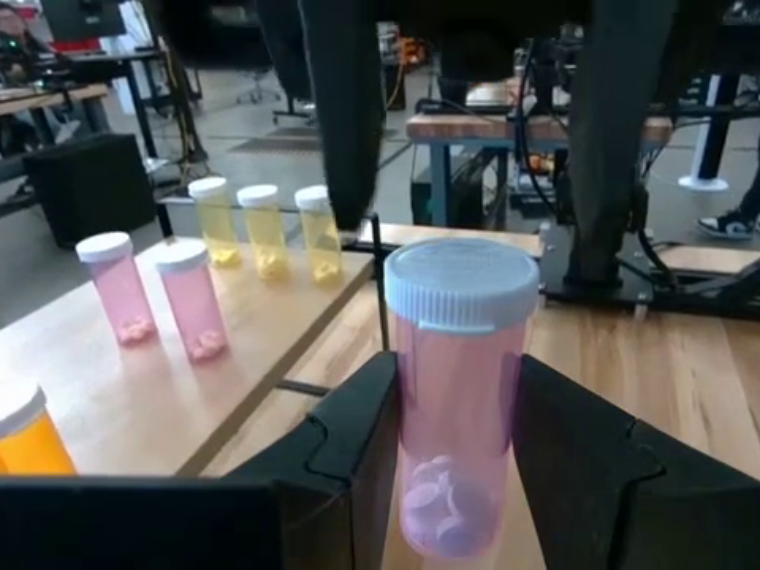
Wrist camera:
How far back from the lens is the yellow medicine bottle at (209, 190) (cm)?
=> 35.6
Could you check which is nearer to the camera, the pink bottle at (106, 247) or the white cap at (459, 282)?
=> white cap
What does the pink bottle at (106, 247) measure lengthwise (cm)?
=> 6.4
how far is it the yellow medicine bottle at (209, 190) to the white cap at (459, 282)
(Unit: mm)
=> 313
